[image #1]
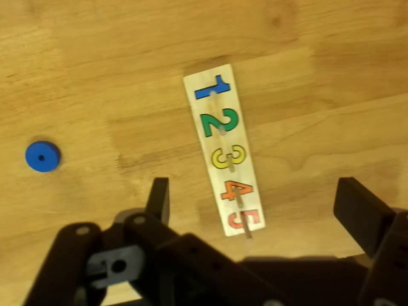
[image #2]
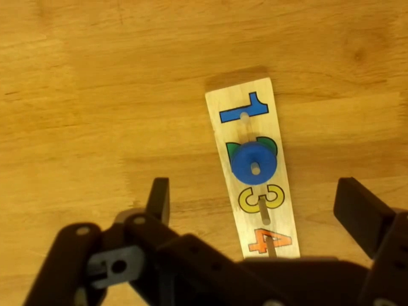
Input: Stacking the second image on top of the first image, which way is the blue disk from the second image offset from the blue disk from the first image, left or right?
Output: right
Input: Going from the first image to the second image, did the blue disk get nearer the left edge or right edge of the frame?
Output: right edge
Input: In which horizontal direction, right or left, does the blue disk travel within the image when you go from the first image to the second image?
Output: right
